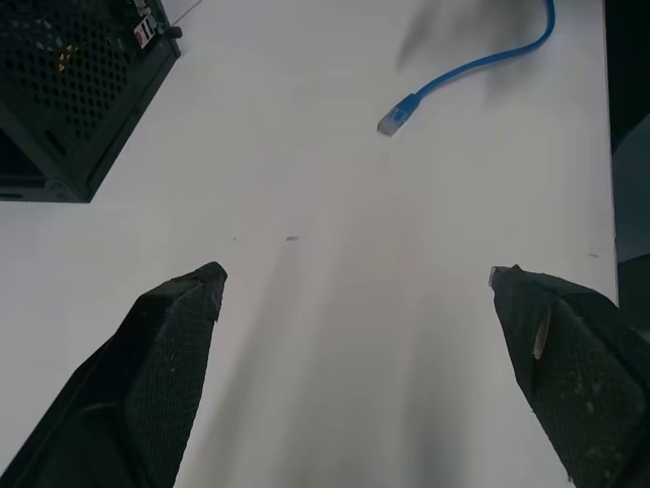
Guess how far the spot at pixel (346, 330) is from the lens. In cm, please. Number only. Answer: 19.9
Guess how far the spot at pixel (44, 97) is from the lens. In cm, please. Number only. Answer: 23.7
Guess how far the spot at pixel (605, 387) is from the lens. In cm, please. Number only. Answer: 6.2
Guess how far the spot at pixel (385, 134) is from the lens. In cm, please. Number only. Answer: 27.0
Guess how far the spot at pixel (548, 357) is from the lens. In cm, please. Number only. Answer: 7.6
